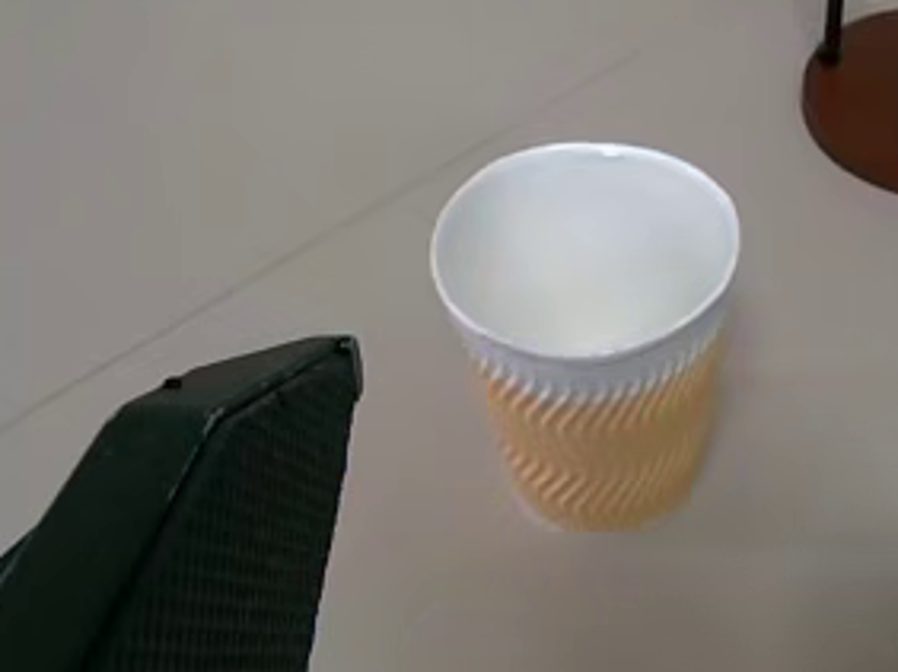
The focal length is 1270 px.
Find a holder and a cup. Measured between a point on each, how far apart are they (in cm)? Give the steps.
Holder: pixel (883, 71), depth ≈ 45.9 cm
Cup: pixel (587, 259), depth ≈ 31.9 cm
Difference across the image ≈ 12.4 cm
Depth difference = 45.9 - 31.9 = 14.0 cm
Distance = sqrt(difference across the image^2 + depth difference^2) = sqrt(12.4^2 + 14.0^2) = 18.7 cm
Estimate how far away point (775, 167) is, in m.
0.44
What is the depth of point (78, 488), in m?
0.07
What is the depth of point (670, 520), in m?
0.34
